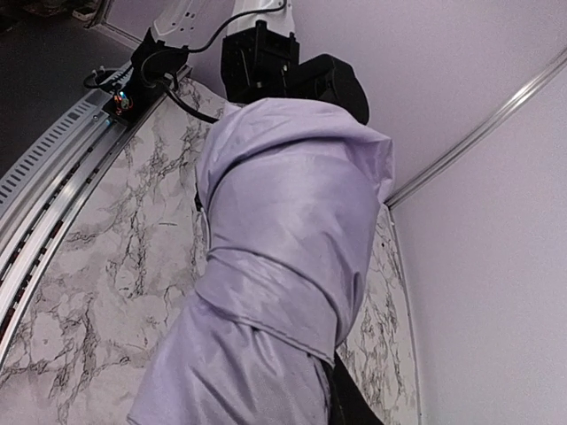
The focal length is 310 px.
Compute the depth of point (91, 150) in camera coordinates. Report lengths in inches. 16.3 inches
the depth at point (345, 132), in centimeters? 13.2 centimeters
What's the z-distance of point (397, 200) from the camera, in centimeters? 92.7 centimeters
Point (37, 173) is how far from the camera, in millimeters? 336 millimeters
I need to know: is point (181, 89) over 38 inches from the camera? no
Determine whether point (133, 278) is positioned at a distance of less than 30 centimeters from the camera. no
